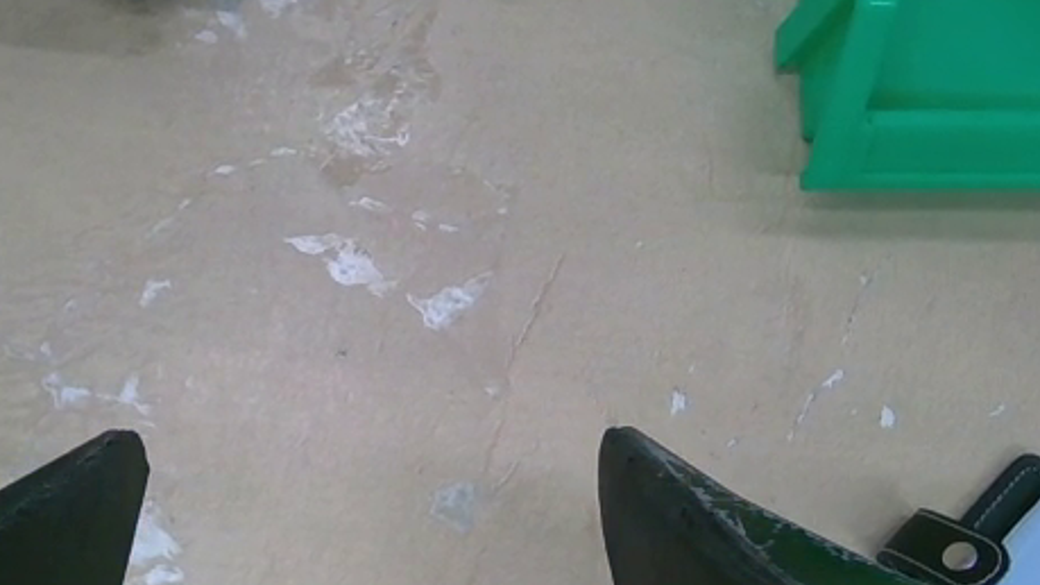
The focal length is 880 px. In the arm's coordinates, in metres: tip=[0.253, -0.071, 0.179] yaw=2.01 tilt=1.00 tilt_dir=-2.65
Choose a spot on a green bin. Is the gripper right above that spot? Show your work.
Green bin: at (957, 44)
Spot straight below the gripper: (425, 448)
Gap right in the picture ≈ 0.192 m
Gap up in the picture ≈ 0.143 m
Picture right, in the arm's axes = (cos(yaw), sin(yaw)) = (cos(2.01), sin(2.01)) = (-0.425, 0.905)
Picture up, in the arm's axes = (-sin(yaw), cos(yaw)) = (-0.905, -0.425)
Move = gap right × picture right + gap up × picture up = 0.192 × (-0.425, 0.905) + 0.143 × (-0.905, -0.425) = (-0.211, 0.113) m
New position = tip + move = (0.253, -0.071) + (-0.211, 0.113) = (0.042, 0.042) m
Length of the move = √((-0.211)² + 0.113²) = 0.239 m
Lined up (within 0.02 m)? 0.239 ≥ 0.02, so no
